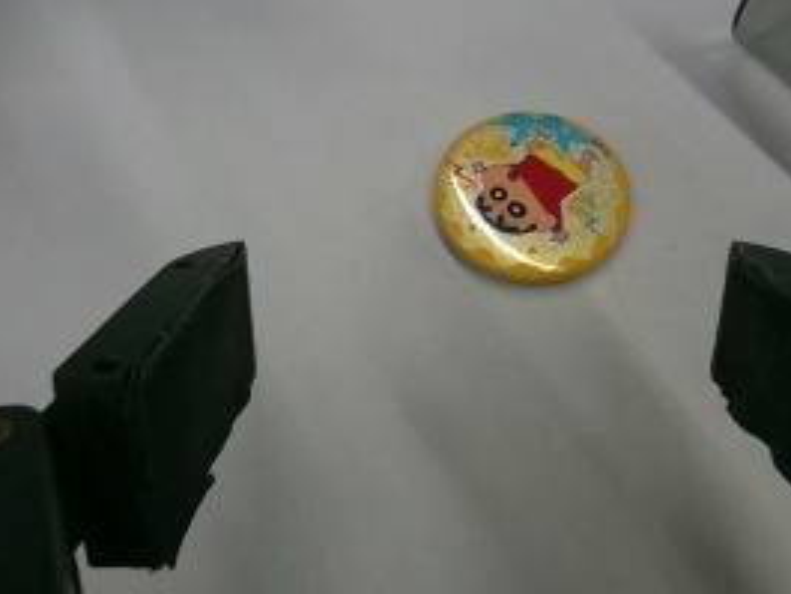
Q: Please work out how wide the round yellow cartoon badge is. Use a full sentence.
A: The real-world width of the round yellow cartoon badge is close to 42 millimeters.
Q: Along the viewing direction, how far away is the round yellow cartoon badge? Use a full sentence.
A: The distance between the lens and the round yellow cartoon badge is 146 millimeters.
